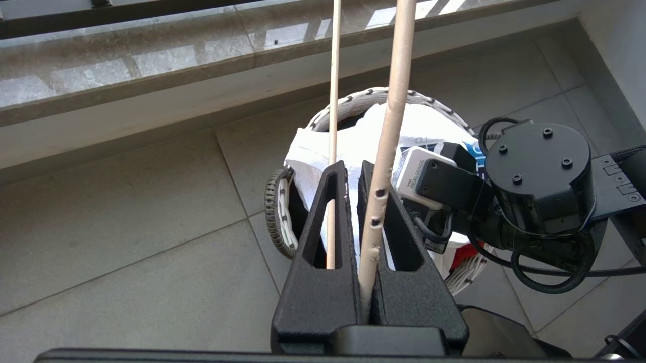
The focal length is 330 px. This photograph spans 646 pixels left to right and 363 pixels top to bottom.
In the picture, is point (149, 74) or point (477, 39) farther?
point (477, 39)

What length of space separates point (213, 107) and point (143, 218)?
292 mm

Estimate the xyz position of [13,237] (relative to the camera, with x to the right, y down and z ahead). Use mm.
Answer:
(-621, 103, 650)

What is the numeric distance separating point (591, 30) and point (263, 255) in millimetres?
1444

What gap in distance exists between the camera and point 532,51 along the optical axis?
121.6 cm

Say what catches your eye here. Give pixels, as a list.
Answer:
- cream wire hanger (393,101)

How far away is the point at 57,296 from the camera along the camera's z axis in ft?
2.12

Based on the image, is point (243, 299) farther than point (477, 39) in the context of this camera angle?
No

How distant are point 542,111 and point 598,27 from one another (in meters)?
0.41

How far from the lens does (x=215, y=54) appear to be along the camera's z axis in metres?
0.56

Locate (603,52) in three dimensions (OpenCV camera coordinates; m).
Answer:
(1.038, -0.500, 1.210)

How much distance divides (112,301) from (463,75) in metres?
1.16

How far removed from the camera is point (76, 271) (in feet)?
2.19

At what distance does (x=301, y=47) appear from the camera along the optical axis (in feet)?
2.03

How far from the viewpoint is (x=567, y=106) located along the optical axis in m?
1.20

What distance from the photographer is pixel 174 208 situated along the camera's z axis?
29.46 inches

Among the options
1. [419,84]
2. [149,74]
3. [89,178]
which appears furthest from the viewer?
[419,84]

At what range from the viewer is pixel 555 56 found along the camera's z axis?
4.085 feet
